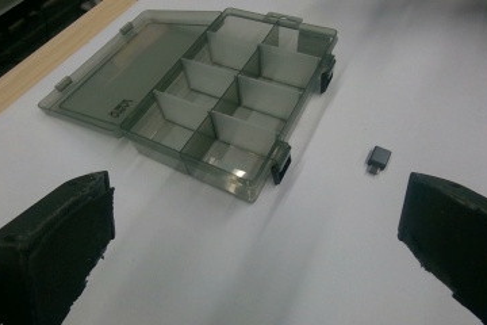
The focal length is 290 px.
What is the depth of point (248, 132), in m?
0.25
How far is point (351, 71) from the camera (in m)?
0.32
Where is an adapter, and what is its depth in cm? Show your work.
Pixel: (380, 159)
Endpoints: (372, 174), (382, 147)
Size in pixels = √((382 - 372)² + (174 - 147)²) = 29 px
Real size ≈ 2.6 cm
Distance from the camera = focal length × real size / size in pixels = 290 × 2.6 / 29 = 26.0 cm
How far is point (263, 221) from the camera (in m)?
0.24
